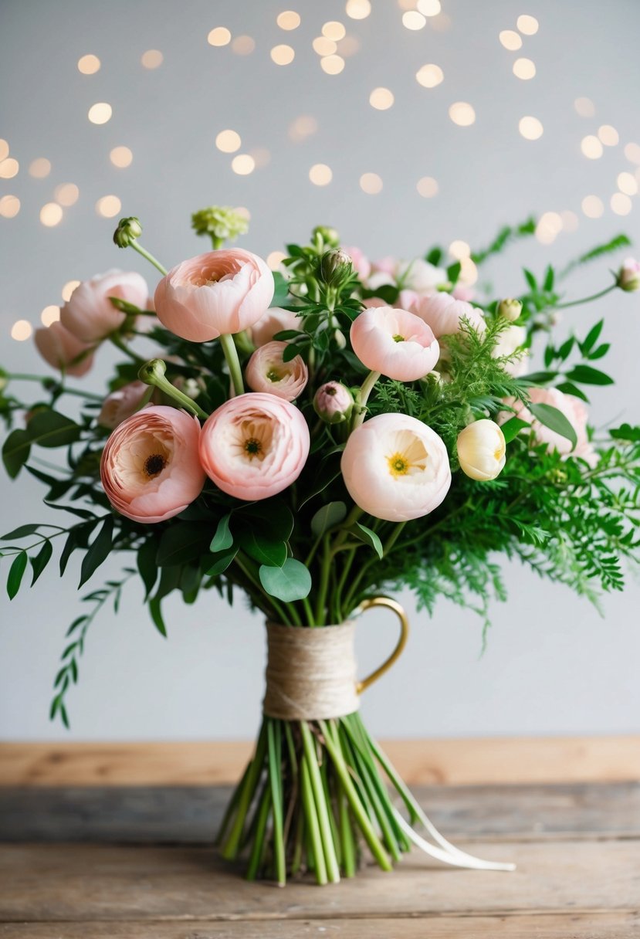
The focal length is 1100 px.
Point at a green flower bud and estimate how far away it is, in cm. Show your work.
Pixel: (220, 224)
Edge pixels: (191, 221), (248, 226)
Size in the image = √((248 − 191)² + (226 − 221)²) = 57 px
Real size ≈ 3.3 cm
Distance from the camera = focal length × real size / size in the image = 1100 × 3.3 / 57 = 63.7 cm
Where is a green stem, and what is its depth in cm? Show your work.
Pixel: (231, 362)
Edge pixels: (225, 333), (239, 394)
Size in the image = √((239 − 225)² + (394 − 333)²) = 63 px
Real size ≈ 3.3 cm
Distance from the camera = focal length × real size / size in the image = 1100 × 3.3 / 63 = 57.6 cm
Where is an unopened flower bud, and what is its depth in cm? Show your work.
Pixel: (482, 450)
Edge pixels: (482, 418), (482, 481)
Size in the image = 481 − 418 = 63 px
Real size ≈ 3.2 cm
Distance from the camera = focal length × real size / size in the image = 1100 × 3.2 / 63 = 55.9 cm
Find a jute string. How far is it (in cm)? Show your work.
Pixel: (310, 672)
Edge pixels: (297, 720), (322, 626)
Size in the image = √((322 − 297)² + (720 − 626)²) = 97 px
Real size ≈ 5.8 cm
Distance from the camera = focal length × real size / size in the image = 1100 × 5.8 / 97 = 65.8 cm
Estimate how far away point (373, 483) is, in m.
0.535
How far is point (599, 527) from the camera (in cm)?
61.1
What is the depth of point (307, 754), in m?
0.653
